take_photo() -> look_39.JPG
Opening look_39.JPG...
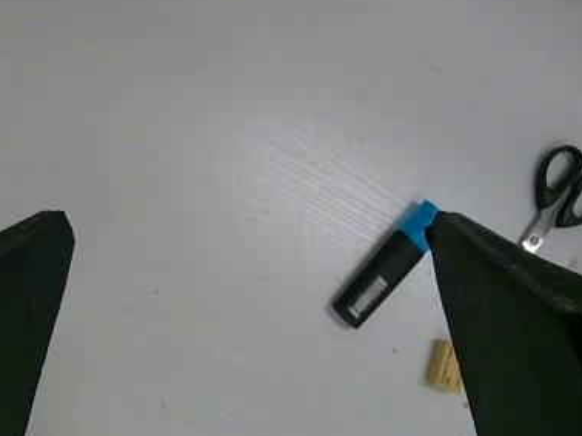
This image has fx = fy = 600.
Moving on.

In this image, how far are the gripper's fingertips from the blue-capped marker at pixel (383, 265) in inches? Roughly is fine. 11 inches.
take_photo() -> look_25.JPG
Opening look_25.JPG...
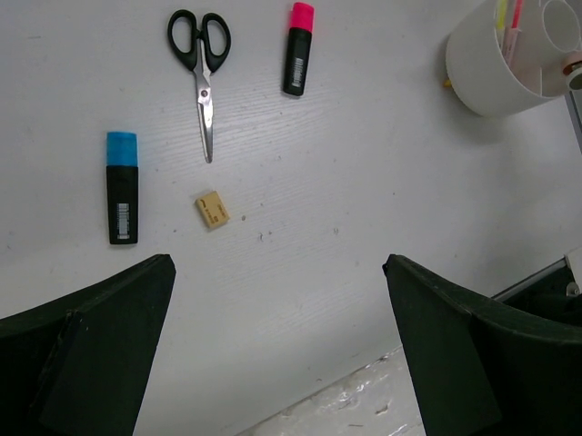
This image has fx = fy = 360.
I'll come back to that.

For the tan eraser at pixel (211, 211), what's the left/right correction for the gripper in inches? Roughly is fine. 3 inches to the left.
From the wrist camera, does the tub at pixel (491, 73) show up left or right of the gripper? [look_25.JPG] Right.
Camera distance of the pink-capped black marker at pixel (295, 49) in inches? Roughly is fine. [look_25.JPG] 16 inches.
